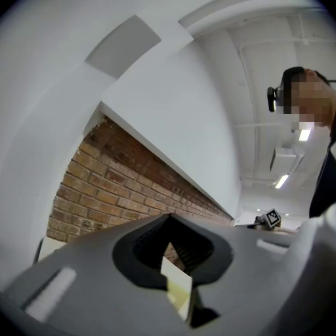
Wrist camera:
I wonder if point (128,215) is further away from the camera than point (242,104).
1: No 2: Yes
-> 1: No
Please tell me whether point (94,224) or point (190,79) is farther from the camera.
1: point (94,224) 2: point (190,79)
-> 2: point (190,79)
how far apart point (208,177) and point (94,224)
1: 32.4 centimeters 2: 100.0 centimeters 3: 56.9 centimeters 4: 18.4 centimeters
-> 2: 100.0 centimeters
distance camera point (193,139)
1: 127.2 centimeters 2: 38.5 centimeters 3: 21.1 centimeters 4: 69.9 centimeters
-> 4: 69.9 centimeters
How far into the scene is point (244,169), counting from the camera?
1: 552.5 centimeters 2: 158.2 centimeters 3: 295.6 centimeters 4: 1032.6 centimeters
-> 3: 295.6 centimeters
How far is point (128,215) from point (244,169)?
1: 176.5 centimeters 2: 810.7 centimeters 3: 1737.3 centimeters 4: 378.3 centimeters
-> 4: 378.3 centimeters
Quick one: depth of point (208,177)?
1: 96.1 centimeters 2: 199.0 centimeters 3: 412.0 centimeters 4: 46.4 centimeters
-> 1: 96.1 centimeters
